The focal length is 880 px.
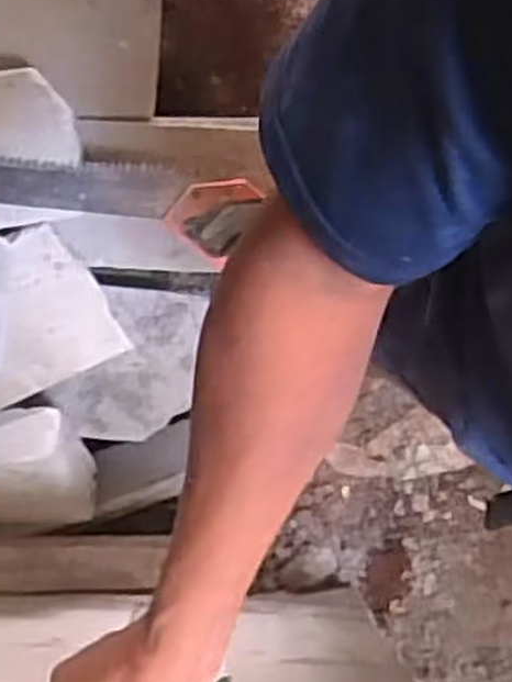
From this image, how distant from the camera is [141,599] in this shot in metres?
1.21

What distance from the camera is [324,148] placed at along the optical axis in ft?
1.14

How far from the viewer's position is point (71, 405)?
118.8 centimetres

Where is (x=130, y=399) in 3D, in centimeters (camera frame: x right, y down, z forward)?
(-16.6, 6.9, 119.2)

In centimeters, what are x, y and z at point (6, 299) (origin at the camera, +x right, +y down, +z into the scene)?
(-29.2, -5.2, 103.2)

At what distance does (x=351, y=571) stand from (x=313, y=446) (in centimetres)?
95.7

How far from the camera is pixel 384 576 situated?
1.42 m

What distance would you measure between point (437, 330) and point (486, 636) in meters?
1.03

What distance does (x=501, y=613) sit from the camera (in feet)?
4.68

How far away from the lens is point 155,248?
1146 mm

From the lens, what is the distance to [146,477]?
4.211 feet

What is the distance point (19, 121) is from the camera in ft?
3.43

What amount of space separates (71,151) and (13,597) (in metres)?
0.55

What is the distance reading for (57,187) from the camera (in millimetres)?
1069

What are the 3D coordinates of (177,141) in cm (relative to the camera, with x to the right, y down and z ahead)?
(-10.4, -26.4, 113.6)
